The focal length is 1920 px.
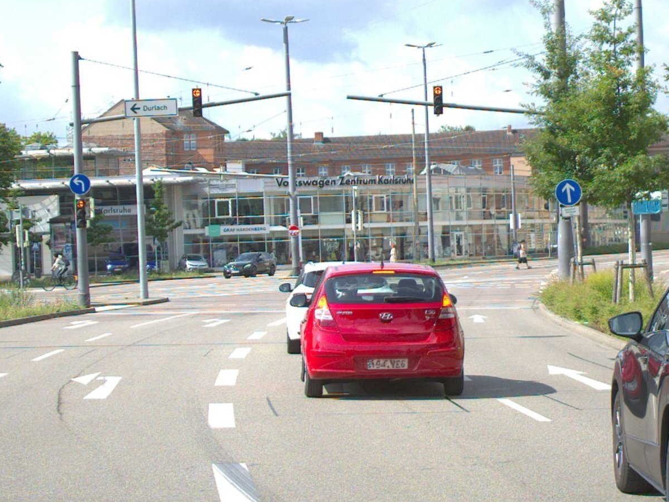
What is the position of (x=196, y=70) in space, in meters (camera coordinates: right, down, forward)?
(-3.91, -5.10, 54.70)

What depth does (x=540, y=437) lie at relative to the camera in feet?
52.5

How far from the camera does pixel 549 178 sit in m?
46.7

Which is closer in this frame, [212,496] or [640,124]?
[212,496]

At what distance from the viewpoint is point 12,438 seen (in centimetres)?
1646

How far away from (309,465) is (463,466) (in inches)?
45.7

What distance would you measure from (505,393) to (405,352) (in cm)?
142

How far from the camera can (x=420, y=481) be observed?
13015 millimetres

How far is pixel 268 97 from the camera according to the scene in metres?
54.9

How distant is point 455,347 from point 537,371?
16.2 feet

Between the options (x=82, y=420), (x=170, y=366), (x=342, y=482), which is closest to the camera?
(x=342, y=482)

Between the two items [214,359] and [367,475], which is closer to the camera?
[367,475]

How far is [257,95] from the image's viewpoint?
54.8m

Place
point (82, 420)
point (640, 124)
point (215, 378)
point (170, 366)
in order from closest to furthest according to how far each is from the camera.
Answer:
point (82, 420), point (215, 378), point (170, 366), point (640, 124)

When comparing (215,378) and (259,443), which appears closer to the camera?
(259,443)

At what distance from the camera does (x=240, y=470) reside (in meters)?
13.8

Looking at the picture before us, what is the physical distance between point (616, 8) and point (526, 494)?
79.7ft

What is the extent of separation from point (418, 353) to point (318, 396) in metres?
1.33

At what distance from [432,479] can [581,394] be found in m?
7.90

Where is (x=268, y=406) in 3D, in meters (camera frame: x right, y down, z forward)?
(-0.67, 1.58, 19.60)

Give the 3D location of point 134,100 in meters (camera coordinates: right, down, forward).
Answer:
(-5.65, -4.23, 54.54)

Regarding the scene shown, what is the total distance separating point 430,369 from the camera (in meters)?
20.1

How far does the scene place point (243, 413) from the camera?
1888cm
